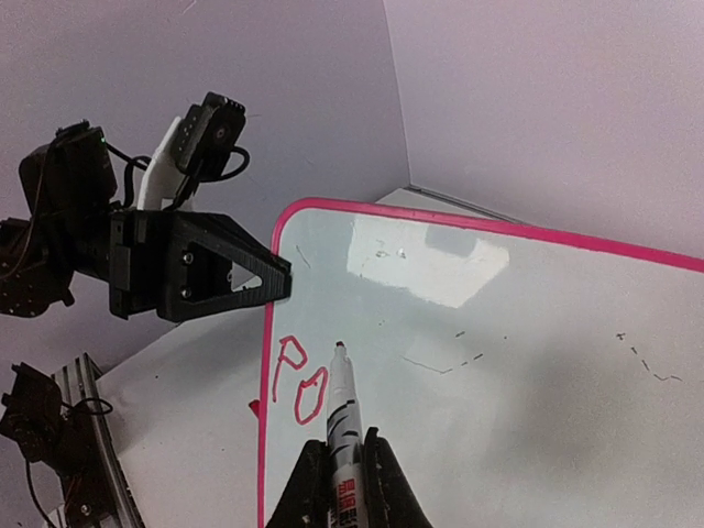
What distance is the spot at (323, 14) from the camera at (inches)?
approx. 22.2in

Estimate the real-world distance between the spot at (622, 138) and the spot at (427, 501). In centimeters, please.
approx. 52.9cm

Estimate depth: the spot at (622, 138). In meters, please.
approx. 0.422m

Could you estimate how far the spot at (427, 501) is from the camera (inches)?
approx. 7.2in

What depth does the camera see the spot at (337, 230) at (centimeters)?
approx. 19.9cm

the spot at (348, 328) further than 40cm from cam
no

